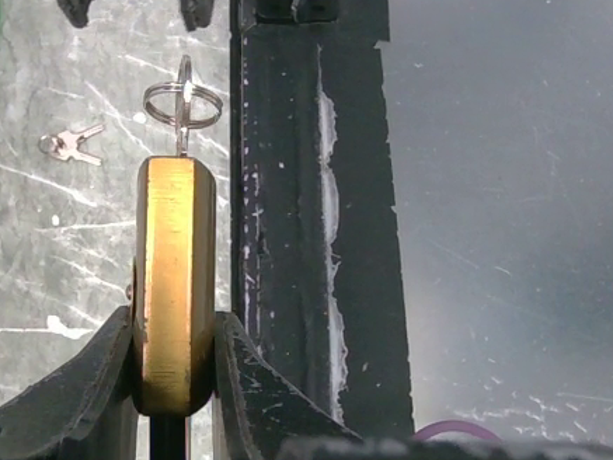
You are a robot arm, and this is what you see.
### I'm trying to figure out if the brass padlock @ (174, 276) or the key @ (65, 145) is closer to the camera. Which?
the brass padlock

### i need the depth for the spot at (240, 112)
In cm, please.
49.3 centimetres

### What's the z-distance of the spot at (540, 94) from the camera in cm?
53.6 centimetres

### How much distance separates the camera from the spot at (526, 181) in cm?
50.9 centimetres

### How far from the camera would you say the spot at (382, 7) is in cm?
53.8 centimetres

